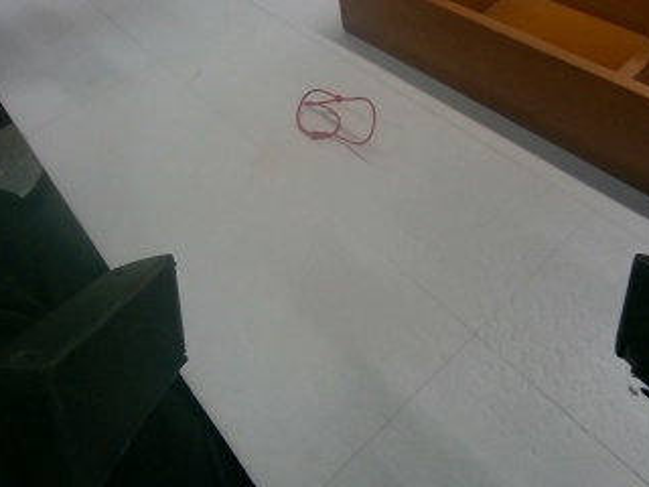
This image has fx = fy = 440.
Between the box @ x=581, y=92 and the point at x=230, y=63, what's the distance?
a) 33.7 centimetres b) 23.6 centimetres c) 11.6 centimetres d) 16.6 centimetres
b
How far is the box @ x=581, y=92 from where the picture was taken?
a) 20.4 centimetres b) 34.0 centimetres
a
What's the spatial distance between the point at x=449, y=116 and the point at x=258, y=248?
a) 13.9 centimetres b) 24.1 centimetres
a
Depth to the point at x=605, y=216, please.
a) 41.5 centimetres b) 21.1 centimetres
b
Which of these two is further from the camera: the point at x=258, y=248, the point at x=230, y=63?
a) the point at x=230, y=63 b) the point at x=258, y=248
a
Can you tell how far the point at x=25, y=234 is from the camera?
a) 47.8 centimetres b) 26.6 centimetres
b
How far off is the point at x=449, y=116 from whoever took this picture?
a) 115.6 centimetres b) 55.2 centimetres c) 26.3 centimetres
c
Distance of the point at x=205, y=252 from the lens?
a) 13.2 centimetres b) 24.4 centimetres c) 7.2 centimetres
b
